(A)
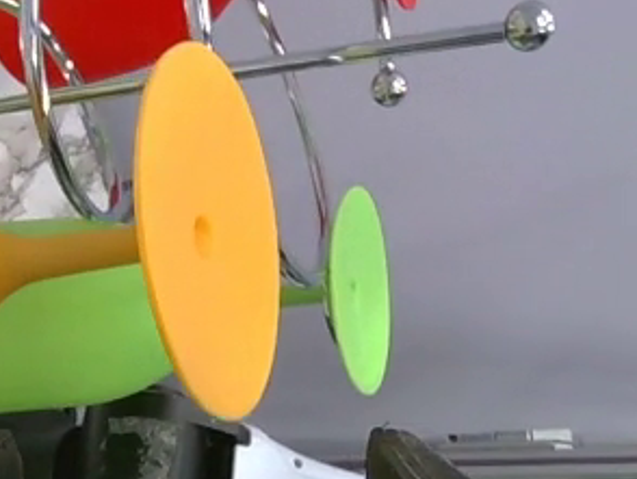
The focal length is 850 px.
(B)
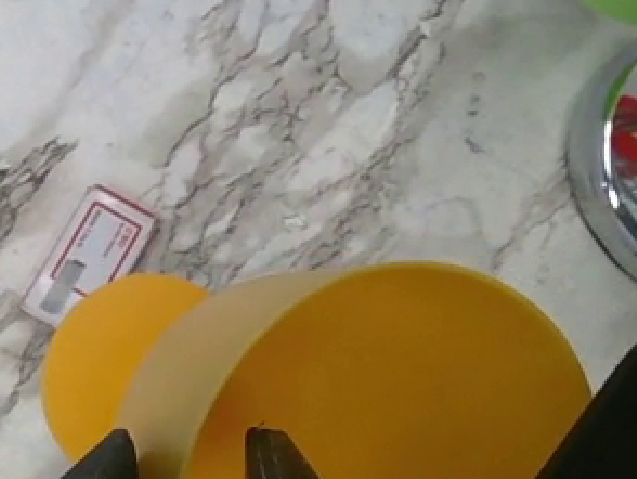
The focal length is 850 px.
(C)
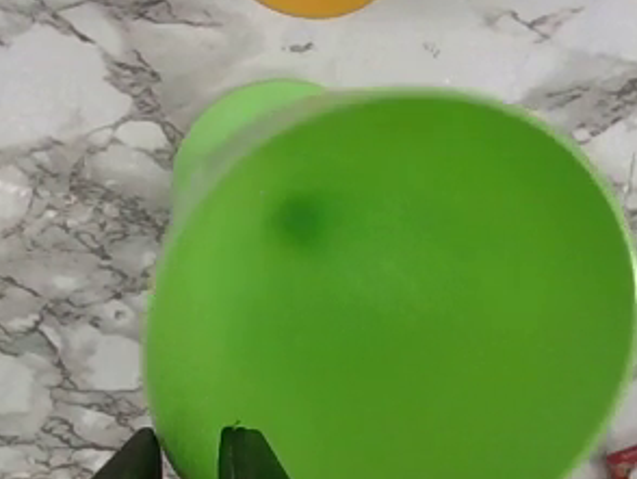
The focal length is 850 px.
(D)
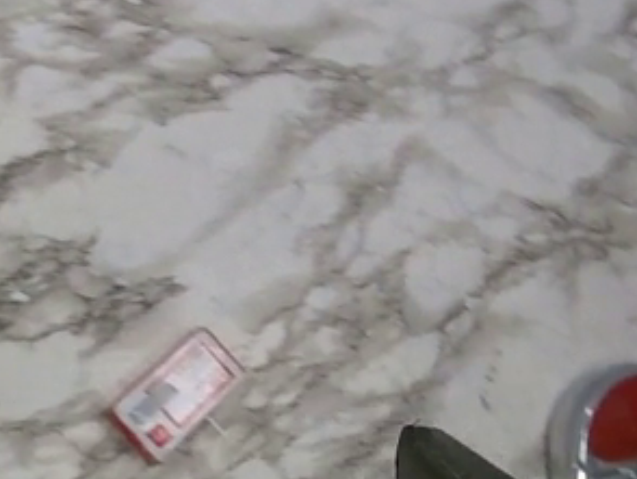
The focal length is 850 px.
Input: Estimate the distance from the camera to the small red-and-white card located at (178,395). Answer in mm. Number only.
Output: 426
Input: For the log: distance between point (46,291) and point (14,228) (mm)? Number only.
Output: 38
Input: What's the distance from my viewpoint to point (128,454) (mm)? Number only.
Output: 418
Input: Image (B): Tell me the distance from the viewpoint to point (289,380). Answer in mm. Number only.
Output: 171
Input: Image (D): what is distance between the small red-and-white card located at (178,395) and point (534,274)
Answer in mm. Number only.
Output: 271
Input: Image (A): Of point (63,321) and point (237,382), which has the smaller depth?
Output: point (237,382)
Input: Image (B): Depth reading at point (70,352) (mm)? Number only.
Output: 271
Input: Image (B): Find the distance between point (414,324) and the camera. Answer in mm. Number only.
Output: 163
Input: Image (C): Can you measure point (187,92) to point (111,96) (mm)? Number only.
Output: 26
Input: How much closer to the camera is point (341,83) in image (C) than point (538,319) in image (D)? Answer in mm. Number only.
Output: 263
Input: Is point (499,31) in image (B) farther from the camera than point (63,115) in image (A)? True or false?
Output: False.
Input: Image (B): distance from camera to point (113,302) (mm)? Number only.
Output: 278
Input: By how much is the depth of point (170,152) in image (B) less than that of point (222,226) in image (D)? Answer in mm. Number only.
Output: 66
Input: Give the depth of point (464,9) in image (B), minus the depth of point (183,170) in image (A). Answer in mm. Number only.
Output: 298
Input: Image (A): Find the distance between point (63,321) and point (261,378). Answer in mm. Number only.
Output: 147
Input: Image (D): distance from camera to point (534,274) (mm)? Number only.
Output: 584
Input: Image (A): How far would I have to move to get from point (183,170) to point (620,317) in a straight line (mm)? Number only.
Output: 582
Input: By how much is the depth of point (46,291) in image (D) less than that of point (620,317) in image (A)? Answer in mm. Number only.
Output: 246
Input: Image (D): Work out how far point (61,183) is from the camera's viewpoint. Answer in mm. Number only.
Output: 458
